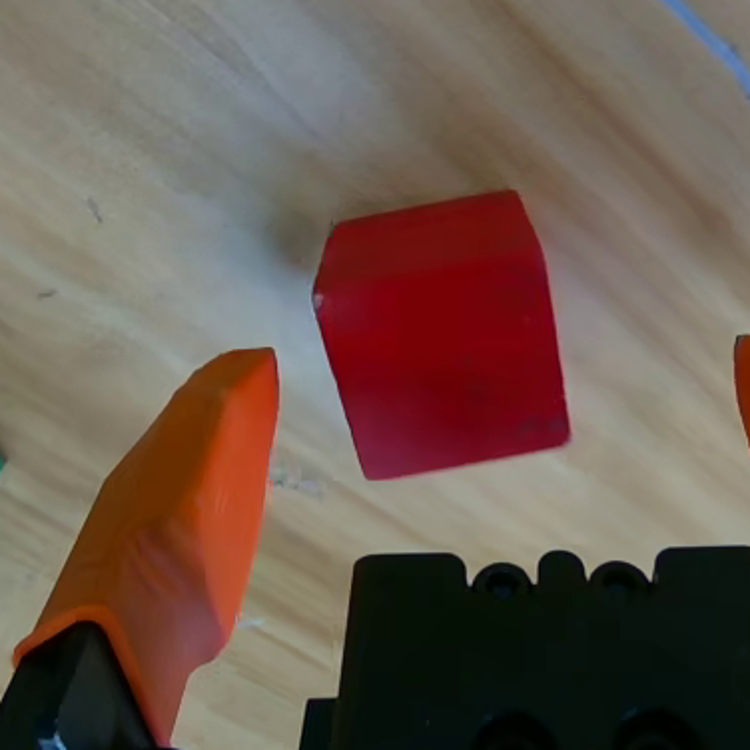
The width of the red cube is 3.9 cm.
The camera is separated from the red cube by 13.3 cm.
